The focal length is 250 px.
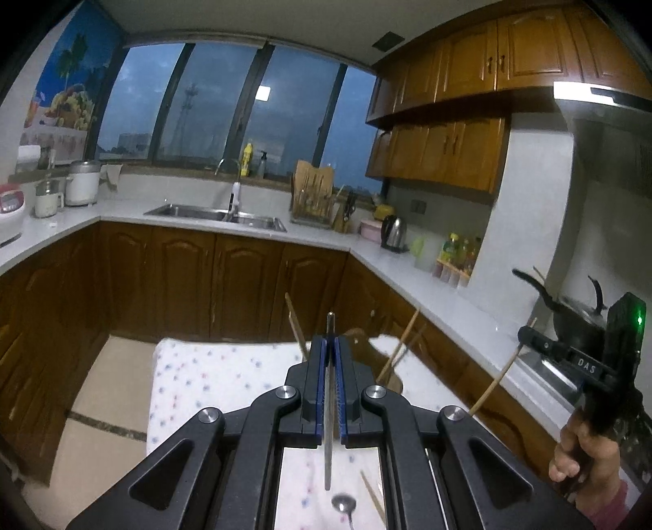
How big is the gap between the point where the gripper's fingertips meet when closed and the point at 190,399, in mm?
361

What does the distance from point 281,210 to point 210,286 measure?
75.0 centimetres

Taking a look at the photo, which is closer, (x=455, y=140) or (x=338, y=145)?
(x=455, y=140)

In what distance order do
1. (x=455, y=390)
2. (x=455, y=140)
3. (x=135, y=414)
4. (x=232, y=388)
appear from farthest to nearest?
(x=455, y=140) > (x=135, y=414) > (x=455, y=390) > (x=232, y=388)

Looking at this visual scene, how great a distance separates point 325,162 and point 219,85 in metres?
1.13

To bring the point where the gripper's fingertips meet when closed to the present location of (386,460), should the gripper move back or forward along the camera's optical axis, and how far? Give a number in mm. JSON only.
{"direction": "back", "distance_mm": 75}

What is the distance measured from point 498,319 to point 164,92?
2.52m

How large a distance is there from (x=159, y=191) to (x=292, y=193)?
0.94 meters

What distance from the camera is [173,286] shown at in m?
1.15

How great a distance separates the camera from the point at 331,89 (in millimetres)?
1780

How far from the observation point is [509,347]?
1.960 ft

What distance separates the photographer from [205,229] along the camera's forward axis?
1.10m

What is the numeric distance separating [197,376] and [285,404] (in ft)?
1.39

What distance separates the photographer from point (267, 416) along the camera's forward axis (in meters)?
0.07

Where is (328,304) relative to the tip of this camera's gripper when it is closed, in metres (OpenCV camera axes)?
(0.003, 0.132, 1.311)

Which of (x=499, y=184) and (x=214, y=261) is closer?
(x=499, y=184)

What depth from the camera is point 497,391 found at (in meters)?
0.47

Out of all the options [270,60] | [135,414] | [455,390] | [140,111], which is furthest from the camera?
[270,60]

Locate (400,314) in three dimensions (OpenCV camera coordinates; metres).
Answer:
(0.275, 0.153, 0.940)

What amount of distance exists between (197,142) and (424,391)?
2076 mm

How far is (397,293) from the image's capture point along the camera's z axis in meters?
0.98

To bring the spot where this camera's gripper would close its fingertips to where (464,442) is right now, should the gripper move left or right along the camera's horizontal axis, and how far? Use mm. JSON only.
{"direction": "right", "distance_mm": 38}

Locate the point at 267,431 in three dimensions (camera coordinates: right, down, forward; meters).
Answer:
(-0.017, 0.045, 0.062)

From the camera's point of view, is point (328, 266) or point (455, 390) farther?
point (328, 266)

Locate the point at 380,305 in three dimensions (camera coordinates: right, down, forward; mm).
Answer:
(228, 132, 1095)

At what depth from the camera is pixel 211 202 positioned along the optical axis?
60.49 inches

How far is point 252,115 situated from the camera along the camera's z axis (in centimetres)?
166.8
